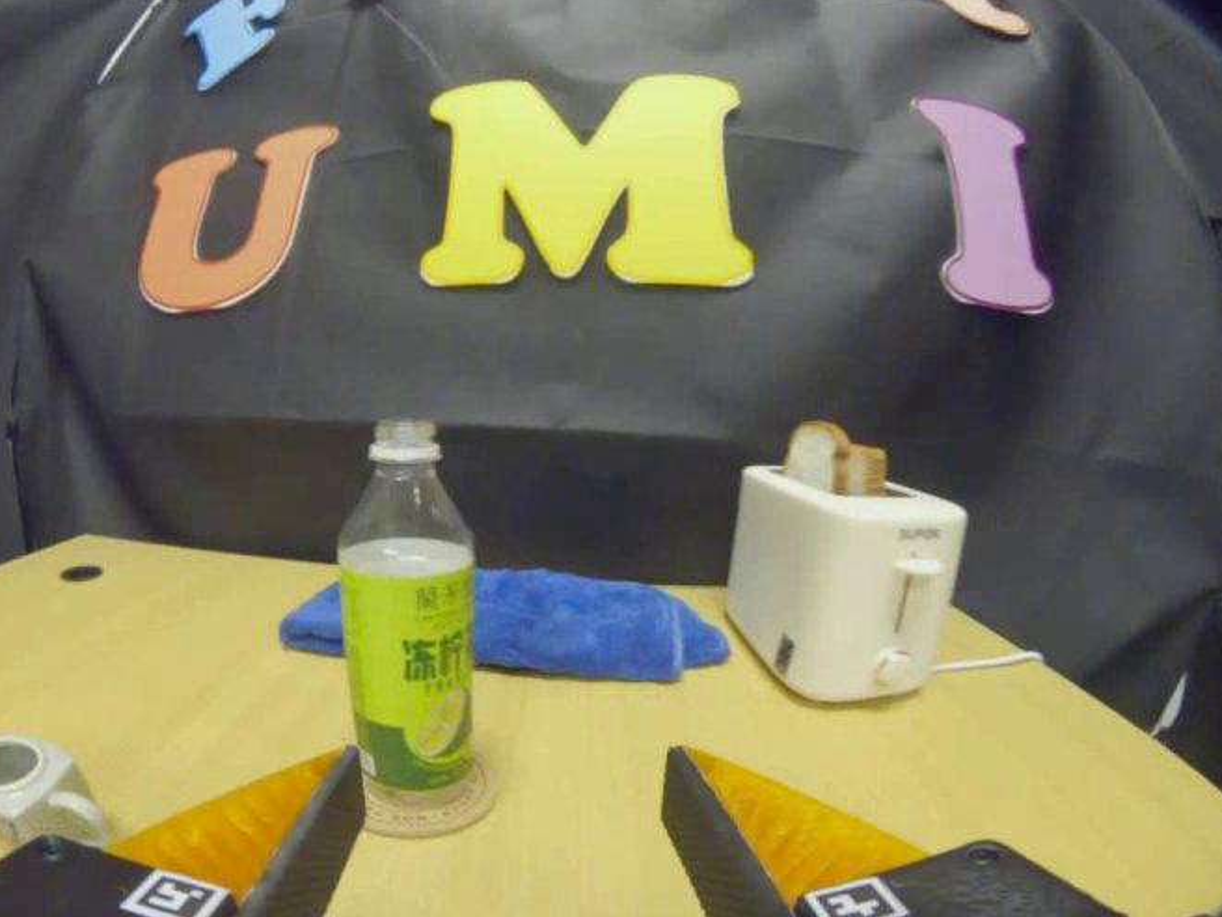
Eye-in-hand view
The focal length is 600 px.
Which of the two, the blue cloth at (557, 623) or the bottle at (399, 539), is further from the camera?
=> That would be the blue cloth.
